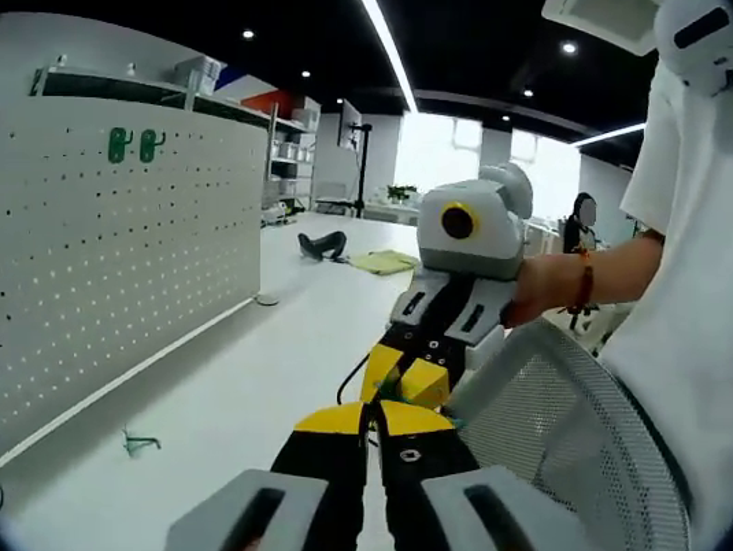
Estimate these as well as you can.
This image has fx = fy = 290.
Operator: which one closer to camera, the spot at <545, 51> or the spot at <119, 296>?
Robot: spot at <119, 296>
Operator: Depth of the spot at <182, 89> from the viewer, in feet? Roughly is fine.
Robot: 6
Operator: Length of the straight line joining the spot at <240, 296> and the spot at <578, 141>, in feet? Roughly is fine.
Robot: 20
Operator: Does the spot at <240, 296> lie beyond 0.94 feet of the camera? True or false?
Robot: true
